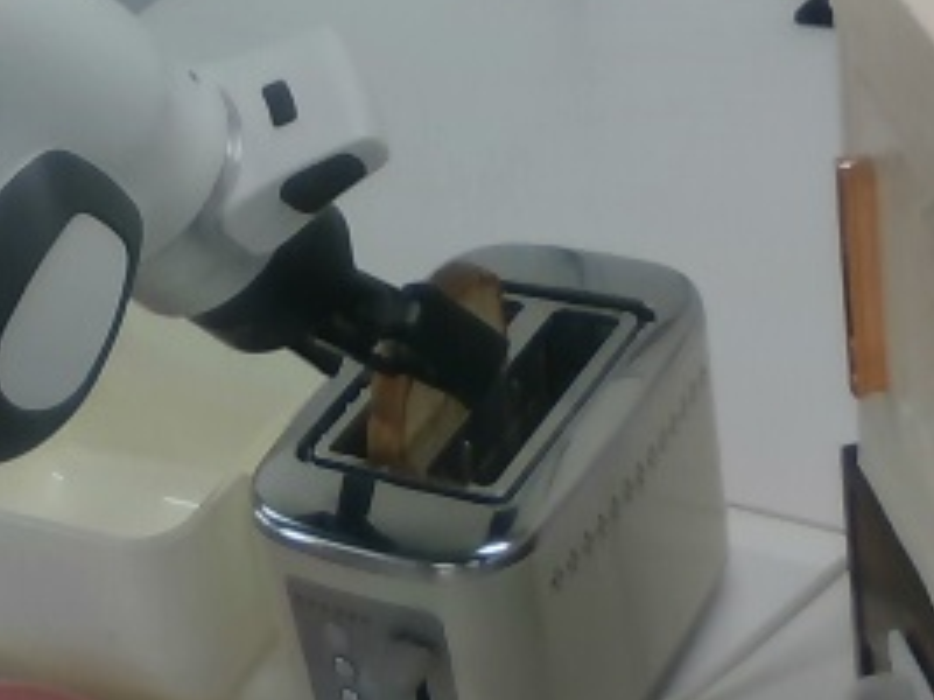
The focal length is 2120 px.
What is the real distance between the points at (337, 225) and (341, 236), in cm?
0.5
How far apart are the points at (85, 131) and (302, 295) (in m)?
0.150
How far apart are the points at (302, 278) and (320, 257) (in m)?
0.012
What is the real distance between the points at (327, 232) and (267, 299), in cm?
3.9
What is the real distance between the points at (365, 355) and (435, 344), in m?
0.042
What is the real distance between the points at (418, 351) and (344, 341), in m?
0.043
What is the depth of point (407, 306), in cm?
85.8
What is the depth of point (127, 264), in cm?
74.3
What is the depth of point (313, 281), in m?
0.847
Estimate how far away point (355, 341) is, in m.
0.895
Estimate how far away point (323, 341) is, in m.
0.889
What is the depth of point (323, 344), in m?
0.889
